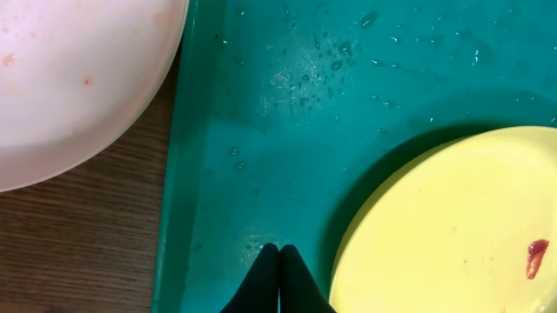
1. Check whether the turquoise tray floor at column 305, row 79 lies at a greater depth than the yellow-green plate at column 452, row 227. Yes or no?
No
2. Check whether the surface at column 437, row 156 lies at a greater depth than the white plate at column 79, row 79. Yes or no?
Yes
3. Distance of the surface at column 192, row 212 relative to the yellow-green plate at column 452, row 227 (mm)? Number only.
149
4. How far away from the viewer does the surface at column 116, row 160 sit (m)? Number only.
0.138
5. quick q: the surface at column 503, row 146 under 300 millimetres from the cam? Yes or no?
Yes
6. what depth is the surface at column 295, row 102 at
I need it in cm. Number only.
14.0
